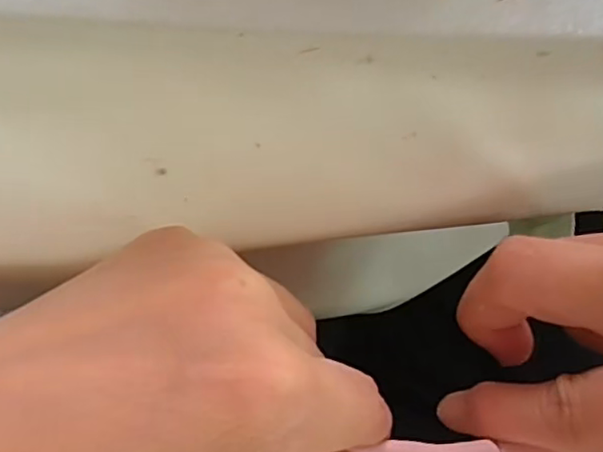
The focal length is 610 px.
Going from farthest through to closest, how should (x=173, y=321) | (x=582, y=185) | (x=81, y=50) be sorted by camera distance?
(x=582, y=185) → (x=81, y=50) → (x=173, y=321)

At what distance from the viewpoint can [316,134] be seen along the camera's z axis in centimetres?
17.8

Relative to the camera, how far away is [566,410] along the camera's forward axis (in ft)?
0.493

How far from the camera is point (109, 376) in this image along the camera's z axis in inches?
4.45

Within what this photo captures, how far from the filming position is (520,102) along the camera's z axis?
0.602 ft

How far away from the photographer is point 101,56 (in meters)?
0.159

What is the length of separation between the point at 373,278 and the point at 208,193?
12.6cm

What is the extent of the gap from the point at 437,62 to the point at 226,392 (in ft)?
0.384

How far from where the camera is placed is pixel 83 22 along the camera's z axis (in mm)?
157

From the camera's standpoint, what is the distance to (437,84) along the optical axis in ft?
0.588

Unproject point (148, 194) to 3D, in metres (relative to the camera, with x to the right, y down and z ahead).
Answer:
(-0.042, -0.009, 0.163)

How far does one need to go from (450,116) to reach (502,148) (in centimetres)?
1.9

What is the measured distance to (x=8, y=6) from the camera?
15.0 cm

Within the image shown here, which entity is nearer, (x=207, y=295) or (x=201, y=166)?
(x=207, y=295)

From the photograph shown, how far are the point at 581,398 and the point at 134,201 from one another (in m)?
0.123

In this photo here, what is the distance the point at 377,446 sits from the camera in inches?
6.04

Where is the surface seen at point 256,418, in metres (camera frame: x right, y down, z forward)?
(-0.008, 0.035, 0.111)

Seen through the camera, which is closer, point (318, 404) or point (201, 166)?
point (318, 404)

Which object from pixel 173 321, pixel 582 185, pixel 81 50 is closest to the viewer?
pixel 173 321

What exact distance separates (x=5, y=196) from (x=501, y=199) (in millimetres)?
141

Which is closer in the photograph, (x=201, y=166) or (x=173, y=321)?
(x=173, y=321)

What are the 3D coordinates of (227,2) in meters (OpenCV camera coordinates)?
(-0.021, -0.062, 0.164)
